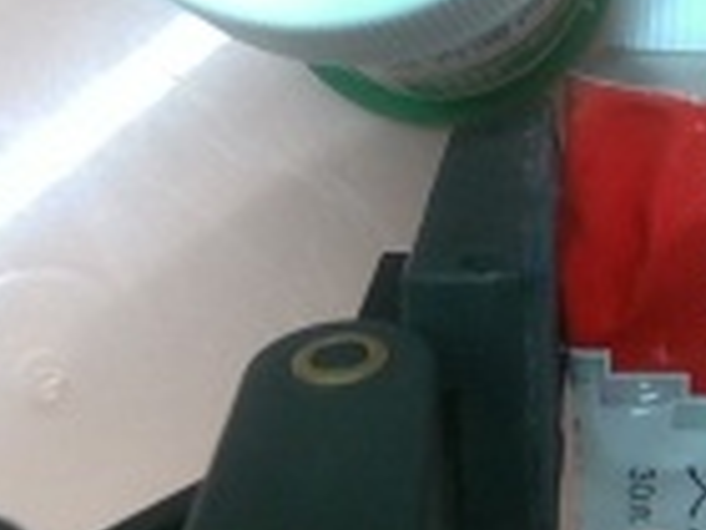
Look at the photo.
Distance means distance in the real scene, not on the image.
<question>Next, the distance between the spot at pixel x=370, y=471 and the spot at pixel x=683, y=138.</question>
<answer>approx. 36 mm</answer>
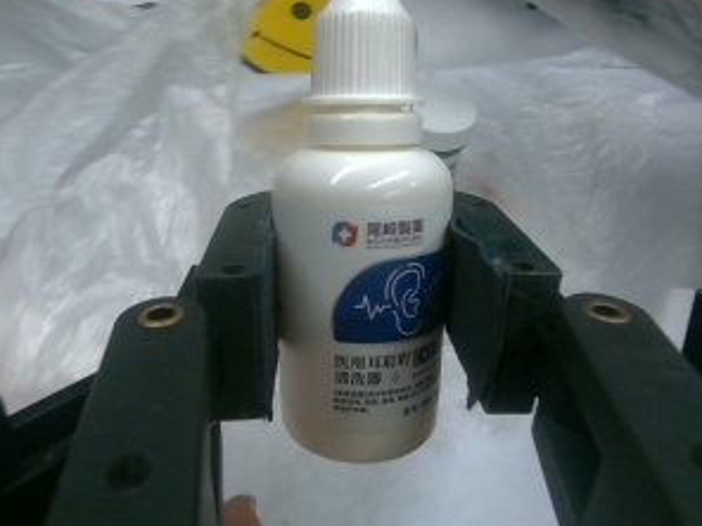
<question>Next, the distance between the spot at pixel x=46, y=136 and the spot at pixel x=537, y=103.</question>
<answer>approx. 315 mm</answer>
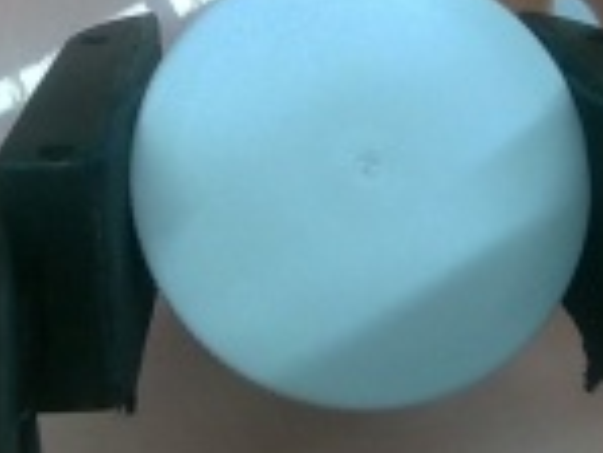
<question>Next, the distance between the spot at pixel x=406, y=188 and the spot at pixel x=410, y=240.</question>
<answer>approx. 4 mm</answer>
